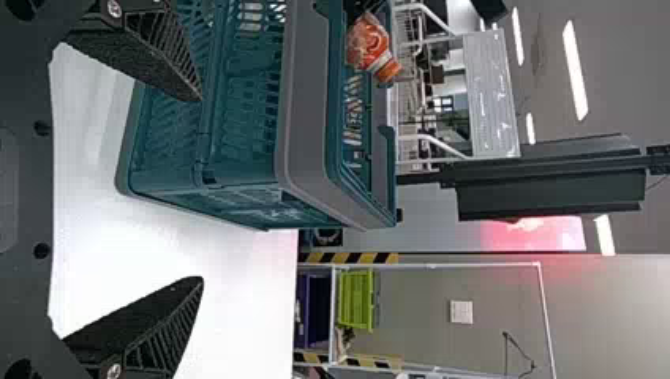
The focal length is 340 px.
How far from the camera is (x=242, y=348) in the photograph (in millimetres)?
563

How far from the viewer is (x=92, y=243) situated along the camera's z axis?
0.33m

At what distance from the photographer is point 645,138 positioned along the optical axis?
9.554ft

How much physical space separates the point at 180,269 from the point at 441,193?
202.6 centimetres

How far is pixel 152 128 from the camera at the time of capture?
0.38 metres

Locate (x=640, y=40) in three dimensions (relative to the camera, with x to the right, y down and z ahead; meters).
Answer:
(2.675, -1.317, 3.034)

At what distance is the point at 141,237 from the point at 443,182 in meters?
1.33

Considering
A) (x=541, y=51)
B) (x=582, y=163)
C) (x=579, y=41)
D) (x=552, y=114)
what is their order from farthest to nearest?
1. (x=541, y=51)
2. (x=552, y=114)
3. (x=579, y=41)
4. (x=582, y=163)

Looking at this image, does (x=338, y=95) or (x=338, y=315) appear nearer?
(x=338, y=95)

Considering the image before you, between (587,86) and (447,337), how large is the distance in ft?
11.75

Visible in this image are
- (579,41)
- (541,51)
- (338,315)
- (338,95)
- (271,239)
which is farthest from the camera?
(541,51)

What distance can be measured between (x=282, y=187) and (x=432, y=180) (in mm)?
1310

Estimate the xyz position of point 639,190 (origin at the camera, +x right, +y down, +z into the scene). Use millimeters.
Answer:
(1184, 9, 1346)

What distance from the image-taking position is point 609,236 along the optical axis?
3170 millimetres

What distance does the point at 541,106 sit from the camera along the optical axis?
17.499 feet

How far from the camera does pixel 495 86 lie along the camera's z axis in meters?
1.62

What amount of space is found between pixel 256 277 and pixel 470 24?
9.00 meters

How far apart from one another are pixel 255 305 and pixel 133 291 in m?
0.27

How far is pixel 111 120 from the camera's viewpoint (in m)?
0.36

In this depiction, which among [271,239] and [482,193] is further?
[482,193]

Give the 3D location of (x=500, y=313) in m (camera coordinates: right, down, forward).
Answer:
(0.922, 0.724, 1.964)

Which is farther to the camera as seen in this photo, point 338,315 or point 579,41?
point 579,41

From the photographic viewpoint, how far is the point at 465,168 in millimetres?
1507
